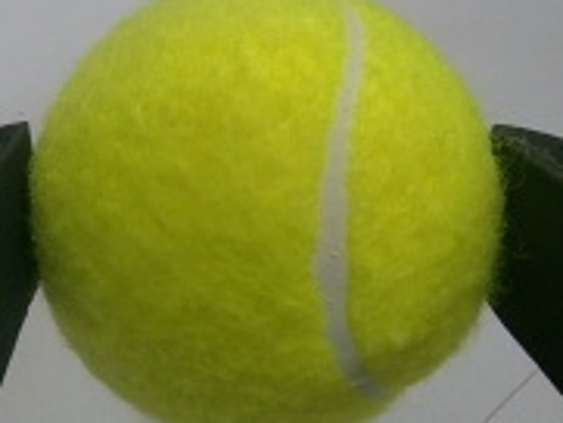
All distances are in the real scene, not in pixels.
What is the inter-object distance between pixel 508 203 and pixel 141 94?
0.057 meters

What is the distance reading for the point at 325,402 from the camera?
0.303 ft

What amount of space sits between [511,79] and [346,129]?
0.242 meters

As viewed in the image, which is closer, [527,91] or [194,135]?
[194,135]

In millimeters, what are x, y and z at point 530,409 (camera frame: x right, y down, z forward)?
(78, 63, 221)

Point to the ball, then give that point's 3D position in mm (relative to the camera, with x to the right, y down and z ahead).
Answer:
(265, 209), at (-2, 0, 84)

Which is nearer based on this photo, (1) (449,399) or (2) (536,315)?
(2) (536,315)

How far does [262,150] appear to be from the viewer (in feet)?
0.275

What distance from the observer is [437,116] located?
0.093 metres

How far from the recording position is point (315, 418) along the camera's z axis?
94mm

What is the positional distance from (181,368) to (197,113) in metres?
0.034

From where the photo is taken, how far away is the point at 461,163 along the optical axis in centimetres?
9.5

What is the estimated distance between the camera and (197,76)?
0.086 m

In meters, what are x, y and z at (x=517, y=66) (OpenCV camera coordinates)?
(0.103, -0.063, 0.310)

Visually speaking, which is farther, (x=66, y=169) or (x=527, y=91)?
(x=527, y=91)

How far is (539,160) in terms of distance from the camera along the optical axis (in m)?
0.100

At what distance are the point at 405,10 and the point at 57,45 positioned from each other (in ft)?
0.512

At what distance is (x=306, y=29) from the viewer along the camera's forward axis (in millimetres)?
90
